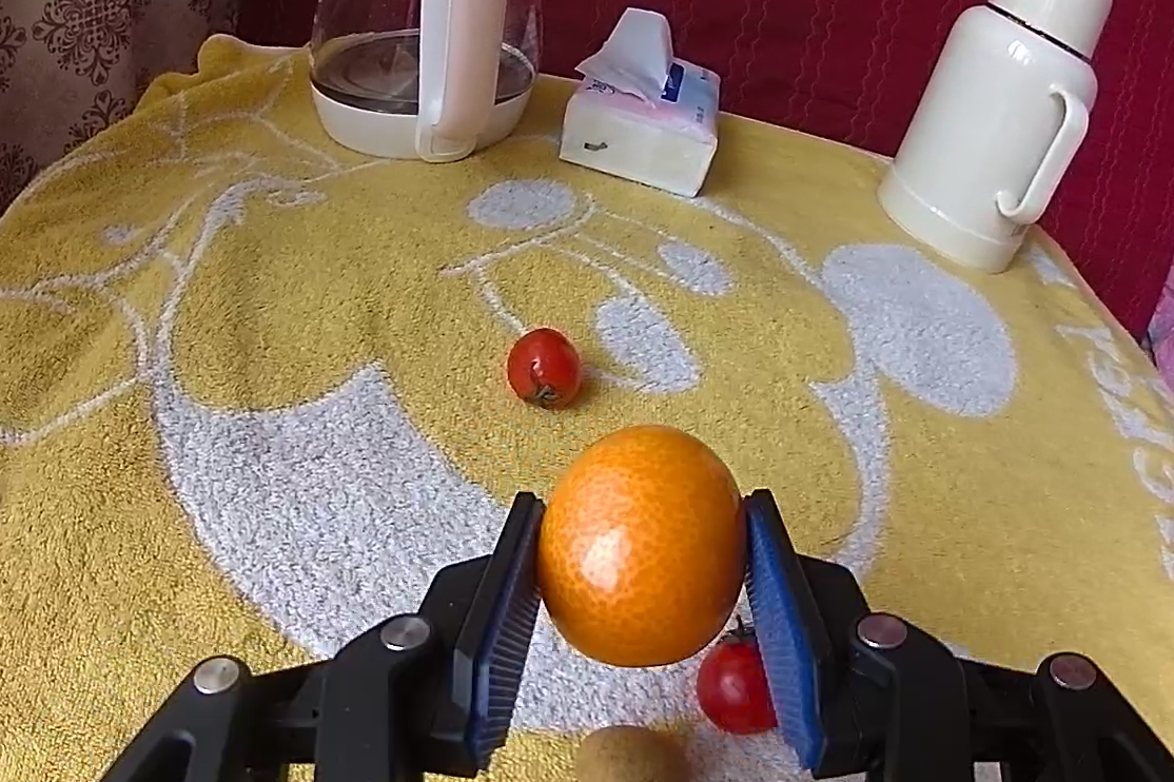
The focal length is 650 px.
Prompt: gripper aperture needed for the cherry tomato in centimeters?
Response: 2.8 centimetres

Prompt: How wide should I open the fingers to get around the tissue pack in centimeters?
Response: 9.0 centimetres

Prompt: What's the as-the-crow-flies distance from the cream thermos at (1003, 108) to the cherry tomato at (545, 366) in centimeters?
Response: 35.8 centimetres

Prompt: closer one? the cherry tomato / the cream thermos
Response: the cherry tomato

